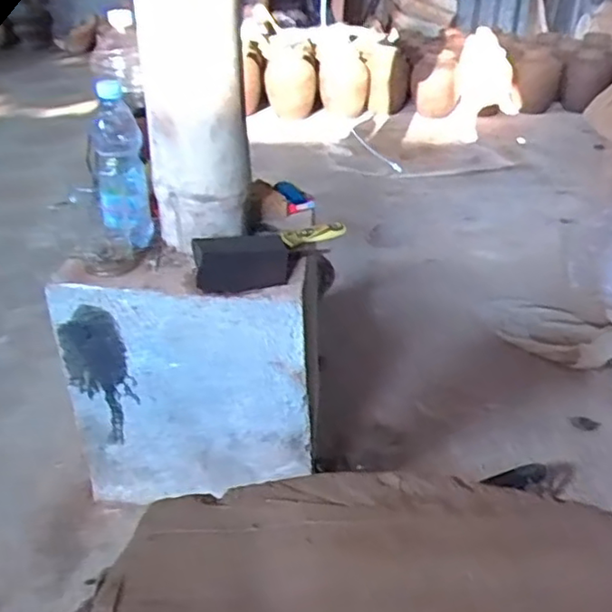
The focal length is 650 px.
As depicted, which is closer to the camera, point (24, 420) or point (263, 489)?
point (263, 489)

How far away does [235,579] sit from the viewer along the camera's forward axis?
422mm

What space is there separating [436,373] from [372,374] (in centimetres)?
14.5

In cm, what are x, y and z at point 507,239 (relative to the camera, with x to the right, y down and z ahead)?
(60.0, -19.8, 194.5)

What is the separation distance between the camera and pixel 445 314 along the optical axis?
63.09 inches

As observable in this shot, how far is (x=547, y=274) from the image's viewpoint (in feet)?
5.65

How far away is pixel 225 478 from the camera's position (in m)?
1.04

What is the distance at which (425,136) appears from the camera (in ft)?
9.10

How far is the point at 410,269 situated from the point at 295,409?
3.039 ft

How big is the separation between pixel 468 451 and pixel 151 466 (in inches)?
22.83

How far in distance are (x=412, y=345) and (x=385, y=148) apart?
1.32 m

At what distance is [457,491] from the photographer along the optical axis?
481mm

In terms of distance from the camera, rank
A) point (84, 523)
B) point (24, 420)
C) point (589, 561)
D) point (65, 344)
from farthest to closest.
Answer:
point (24, 420), point (84, 523), point (65, 344), point (589, 561)

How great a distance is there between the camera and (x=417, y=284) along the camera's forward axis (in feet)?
5.68

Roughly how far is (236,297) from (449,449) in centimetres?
57.8

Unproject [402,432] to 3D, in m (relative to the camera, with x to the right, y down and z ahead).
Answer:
(0.188, 0.246, 1.274)

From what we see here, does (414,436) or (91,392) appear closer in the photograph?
(91,392)

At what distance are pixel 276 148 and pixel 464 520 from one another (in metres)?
2.30

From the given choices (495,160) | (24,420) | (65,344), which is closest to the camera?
(65,344)

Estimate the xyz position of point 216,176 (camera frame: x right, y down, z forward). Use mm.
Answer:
(-121, -176, 887)

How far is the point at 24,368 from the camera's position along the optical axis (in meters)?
1.38

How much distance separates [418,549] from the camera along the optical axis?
43.5cm

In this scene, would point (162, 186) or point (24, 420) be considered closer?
point (162, 186)
